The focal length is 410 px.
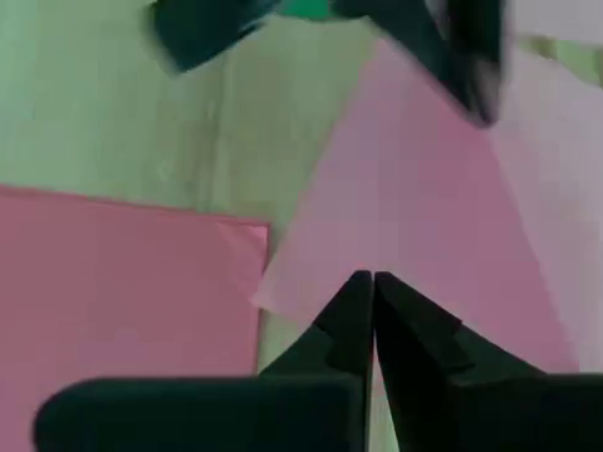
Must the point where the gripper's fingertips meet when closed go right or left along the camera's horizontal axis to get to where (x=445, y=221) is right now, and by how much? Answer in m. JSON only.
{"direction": "right", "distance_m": 0.069}

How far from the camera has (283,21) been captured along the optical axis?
0.26m

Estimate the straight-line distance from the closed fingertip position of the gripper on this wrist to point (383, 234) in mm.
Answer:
137

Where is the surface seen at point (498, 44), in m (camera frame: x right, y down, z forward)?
(0.073, -0.067, 0.145)

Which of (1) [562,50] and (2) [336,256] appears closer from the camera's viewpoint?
(2) [336,256]

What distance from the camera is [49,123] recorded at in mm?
237

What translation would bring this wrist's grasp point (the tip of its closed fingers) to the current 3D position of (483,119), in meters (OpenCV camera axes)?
(0.054, -0.062, 0.053)

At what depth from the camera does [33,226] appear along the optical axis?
0.22 metres

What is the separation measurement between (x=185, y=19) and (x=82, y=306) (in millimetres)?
157

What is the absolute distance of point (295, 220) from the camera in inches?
9.35

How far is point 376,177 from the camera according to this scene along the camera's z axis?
24.8cm

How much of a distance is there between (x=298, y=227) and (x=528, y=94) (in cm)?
18.8

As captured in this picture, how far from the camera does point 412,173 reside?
25.1 centimetres

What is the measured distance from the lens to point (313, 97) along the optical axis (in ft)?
0.84

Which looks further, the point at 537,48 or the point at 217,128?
the point at 537,48

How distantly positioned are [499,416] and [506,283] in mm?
230

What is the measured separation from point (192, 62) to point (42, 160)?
5.75 inches

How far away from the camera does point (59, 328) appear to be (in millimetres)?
214

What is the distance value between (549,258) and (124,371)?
25.5 centimetres

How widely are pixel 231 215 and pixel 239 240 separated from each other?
0.050 feet

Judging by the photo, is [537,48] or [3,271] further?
[537,48]

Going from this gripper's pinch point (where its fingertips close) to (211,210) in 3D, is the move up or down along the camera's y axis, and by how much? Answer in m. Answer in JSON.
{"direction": "up", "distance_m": 0.028}

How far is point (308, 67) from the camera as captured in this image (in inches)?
10.23

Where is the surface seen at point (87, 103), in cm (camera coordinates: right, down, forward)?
(-12.1, -7.0, 24.2)

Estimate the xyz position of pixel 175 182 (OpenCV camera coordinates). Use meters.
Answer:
(-0.070, -0.024, 0.236)
